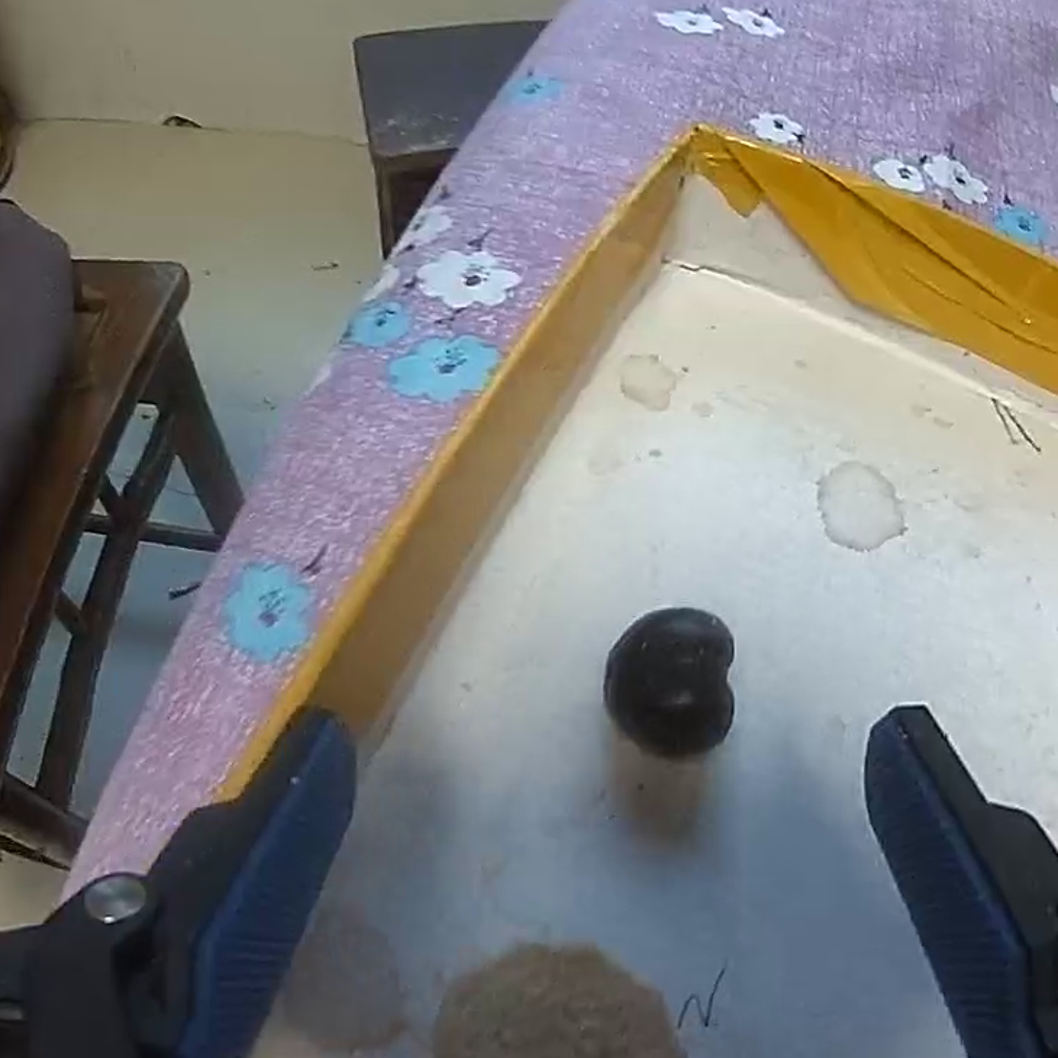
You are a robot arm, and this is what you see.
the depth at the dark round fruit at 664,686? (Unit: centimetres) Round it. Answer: 15 centimetres
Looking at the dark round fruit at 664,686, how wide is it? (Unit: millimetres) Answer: 21 millimetres
